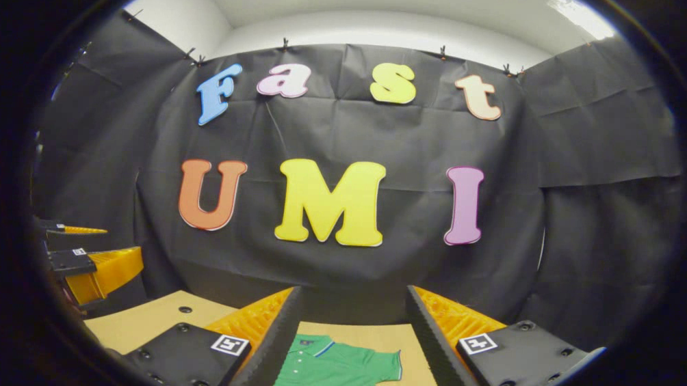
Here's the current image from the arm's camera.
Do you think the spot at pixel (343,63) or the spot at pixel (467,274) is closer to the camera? The spot at pixel (467,274)
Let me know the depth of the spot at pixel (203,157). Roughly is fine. 75 cm
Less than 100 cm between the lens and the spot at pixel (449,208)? Yes
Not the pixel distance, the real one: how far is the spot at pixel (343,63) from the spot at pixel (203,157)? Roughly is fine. 79 cm
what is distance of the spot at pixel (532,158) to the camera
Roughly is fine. 73 cm
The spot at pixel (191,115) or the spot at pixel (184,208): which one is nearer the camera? The spot at pixel (184,208)
